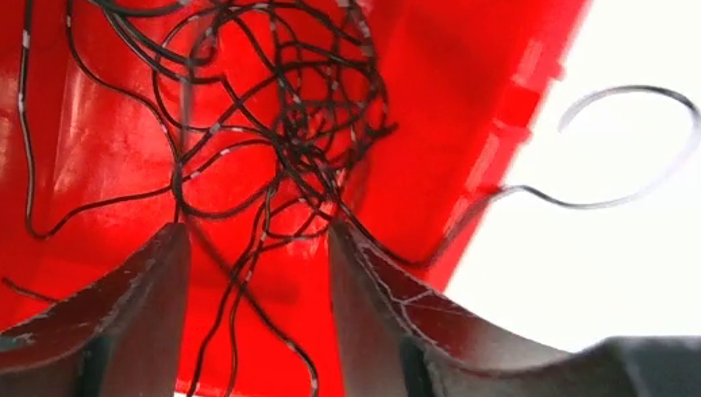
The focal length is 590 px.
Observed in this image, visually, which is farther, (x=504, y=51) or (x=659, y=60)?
(x=659, y=60)

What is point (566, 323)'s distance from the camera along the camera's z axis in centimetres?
25.4

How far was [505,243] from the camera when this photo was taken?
23.0cm

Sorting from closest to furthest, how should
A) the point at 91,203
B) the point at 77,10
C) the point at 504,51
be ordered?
1. the point at 504,51
2. the point at 77,10
3. the point at 91,203

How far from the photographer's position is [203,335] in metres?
0.206

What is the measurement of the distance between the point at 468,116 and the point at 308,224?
0.095 metres

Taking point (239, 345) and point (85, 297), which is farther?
point (239, 345)

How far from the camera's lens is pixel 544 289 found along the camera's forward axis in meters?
0.243

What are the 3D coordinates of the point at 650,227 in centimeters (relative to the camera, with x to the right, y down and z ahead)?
(10.9, 1.0, 23.4)

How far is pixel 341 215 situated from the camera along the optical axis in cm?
19.6

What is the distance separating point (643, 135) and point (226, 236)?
14.8 centimetres

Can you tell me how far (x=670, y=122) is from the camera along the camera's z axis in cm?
21.3

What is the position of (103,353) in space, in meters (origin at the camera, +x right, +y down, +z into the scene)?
(-0.031, 0.019, 0.070)

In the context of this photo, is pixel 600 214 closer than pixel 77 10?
No

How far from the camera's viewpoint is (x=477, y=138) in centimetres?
12.1

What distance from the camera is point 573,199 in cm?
22.4

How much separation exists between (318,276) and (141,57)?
10.2cm

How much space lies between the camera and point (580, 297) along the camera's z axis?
0.812ft

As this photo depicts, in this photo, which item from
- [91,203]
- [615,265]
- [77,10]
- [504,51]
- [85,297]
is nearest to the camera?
[85,297]

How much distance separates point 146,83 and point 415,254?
100mm

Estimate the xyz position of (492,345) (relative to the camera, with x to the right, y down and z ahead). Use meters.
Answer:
(0.017, 0.018, 0.076)

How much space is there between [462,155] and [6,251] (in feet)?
0.413
